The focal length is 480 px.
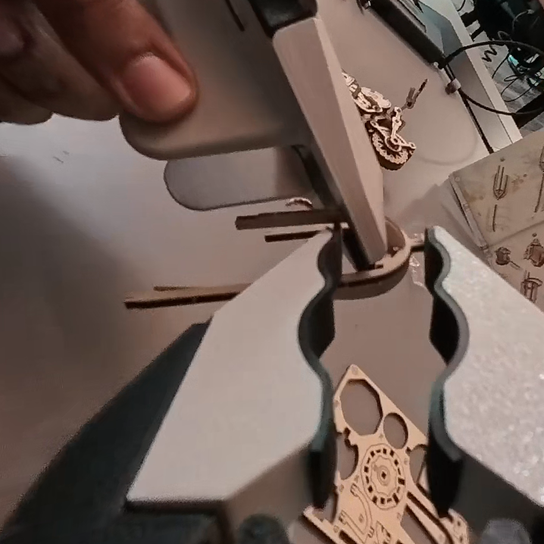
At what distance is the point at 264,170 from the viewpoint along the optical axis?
173mm

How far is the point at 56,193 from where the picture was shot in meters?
0.242

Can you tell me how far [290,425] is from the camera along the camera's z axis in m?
0.075

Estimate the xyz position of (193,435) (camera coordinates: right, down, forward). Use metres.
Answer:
(-0.010, 0.025, 0.077)

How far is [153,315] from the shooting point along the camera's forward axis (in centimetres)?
24.0

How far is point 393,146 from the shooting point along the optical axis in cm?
36.4

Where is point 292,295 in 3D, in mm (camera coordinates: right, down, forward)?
(6, 5, 103)

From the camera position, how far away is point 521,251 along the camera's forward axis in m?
0.438

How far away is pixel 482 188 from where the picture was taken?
1.436 ft

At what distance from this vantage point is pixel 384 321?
12.82 inches

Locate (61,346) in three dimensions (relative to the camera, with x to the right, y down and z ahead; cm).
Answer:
(-7.7, 2.9, 21.3)

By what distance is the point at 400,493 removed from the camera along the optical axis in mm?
265
